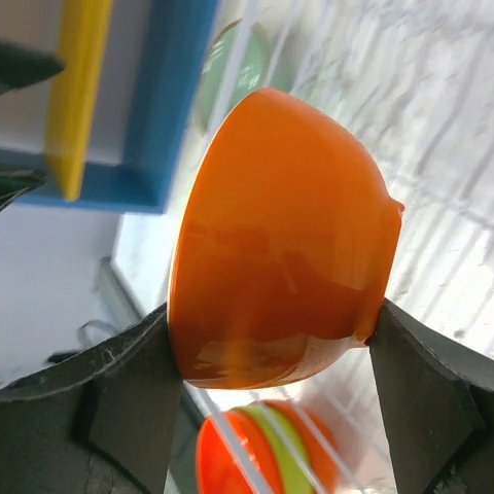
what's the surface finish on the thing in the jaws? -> It's smooth and glossy, with visible reflections.
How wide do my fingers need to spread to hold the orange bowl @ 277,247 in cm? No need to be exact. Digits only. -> 7
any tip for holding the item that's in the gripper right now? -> keep a firm but gentle grip, it looks slick
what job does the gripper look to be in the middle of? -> moving a dish at a drying rack
